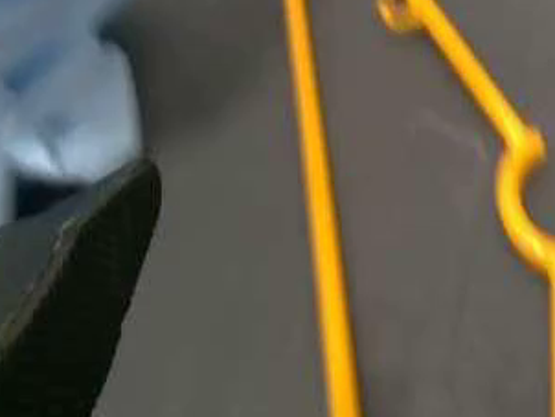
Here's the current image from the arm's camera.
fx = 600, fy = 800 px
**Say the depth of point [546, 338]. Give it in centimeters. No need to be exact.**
23 centimeters

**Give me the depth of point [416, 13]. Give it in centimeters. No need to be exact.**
33 centimeters

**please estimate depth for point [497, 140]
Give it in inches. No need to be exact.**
11 inches

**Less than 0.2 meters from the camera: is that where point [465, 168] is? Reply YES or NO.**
NO

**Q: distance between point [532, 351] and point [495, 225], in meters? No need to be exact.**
0.05 meters

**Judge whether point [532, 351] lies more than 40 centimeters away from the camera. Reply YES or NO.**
NO

